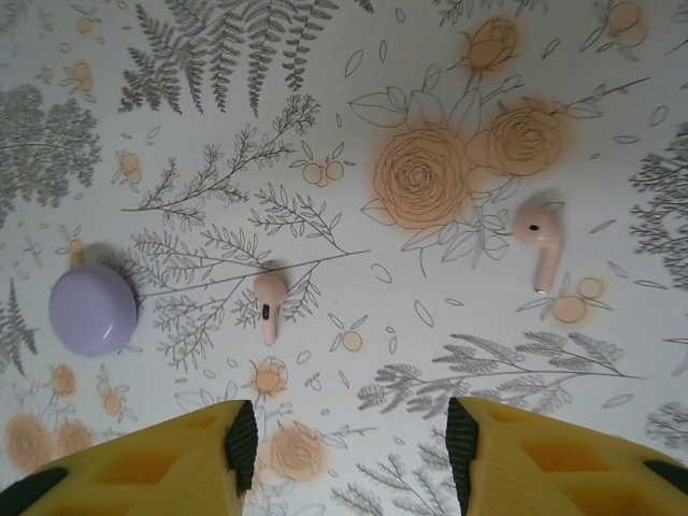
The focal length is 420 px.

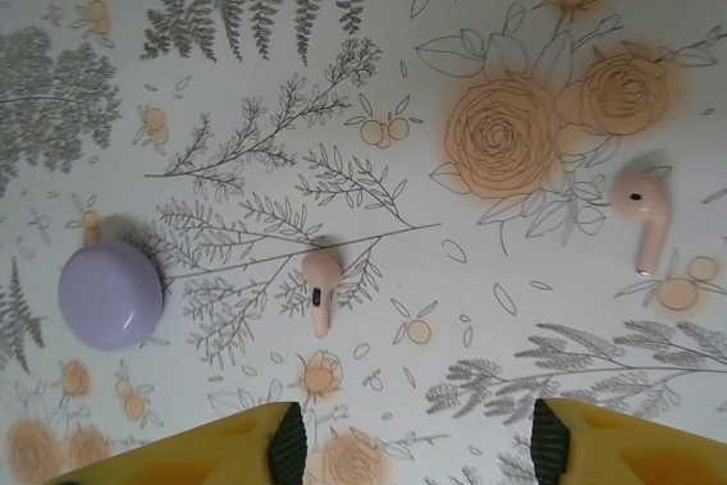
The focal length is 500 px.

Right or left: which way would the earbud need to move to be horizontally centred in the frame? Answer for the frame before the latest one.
left
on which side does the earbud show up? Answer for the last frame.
right
